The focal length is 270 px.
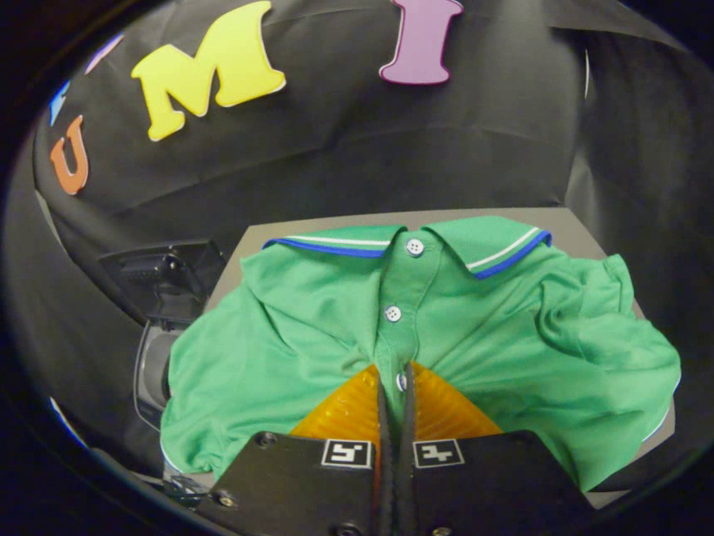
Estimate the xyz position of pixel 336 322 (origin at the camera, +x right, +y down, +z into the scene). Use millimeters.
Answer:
(-13, 37, 156)

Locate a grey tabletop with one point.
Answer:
[575, 224]

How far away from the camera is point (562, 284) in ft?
0.414

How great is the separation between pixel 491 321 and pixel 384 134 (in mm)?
507

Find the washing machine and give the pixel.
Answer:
[160,325]

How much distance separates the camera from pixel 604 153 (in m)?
0.313

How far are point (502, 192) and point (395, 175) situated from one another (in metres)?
0.281

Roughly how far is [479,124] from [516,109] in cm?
10.1

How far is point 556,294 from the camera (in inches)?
4.91

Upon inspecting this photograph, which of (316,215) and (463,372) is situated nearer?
(463,372)

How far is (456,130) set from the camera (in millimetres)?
471

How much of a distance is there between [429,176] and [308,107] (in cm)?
32.5

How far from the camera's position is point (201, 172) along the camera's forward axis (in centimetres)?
53.0

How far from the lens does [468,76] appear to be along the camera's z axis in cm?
36.4

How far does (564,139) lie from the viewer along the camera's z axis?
16.53 inches

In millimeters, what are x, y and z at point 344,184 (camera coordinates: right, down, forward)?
(-33, -219, 590)

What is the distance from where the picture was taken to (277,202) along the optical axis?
24.34 inches
